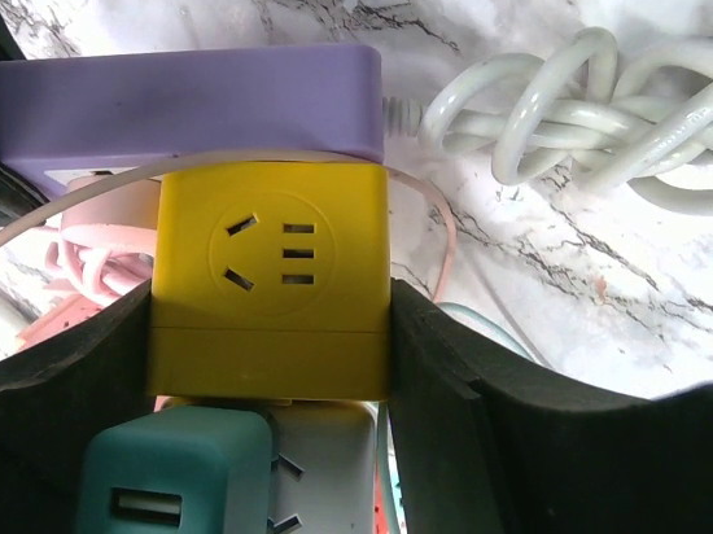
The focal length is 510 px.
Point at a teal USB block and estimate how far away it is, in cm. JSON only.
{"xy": [182, 469], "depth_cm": 8.0}
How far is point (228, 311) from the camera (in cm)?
12.1
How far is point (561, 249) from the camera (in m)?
0.194
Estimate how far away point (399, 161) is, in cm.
20.9
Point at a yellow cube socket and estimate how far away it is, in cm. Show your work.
Pixel: (270, 290)
Edges: (268, 398), (272, 162)
Size in the image = √((272 − 268)² + (398 − 162)²) = 236 px
Actual size ≈ 5.7 cm
Depth = focal length × actual size ÷ size in the image = 510 × 5.7 ÷ 236 = 12.3 cm
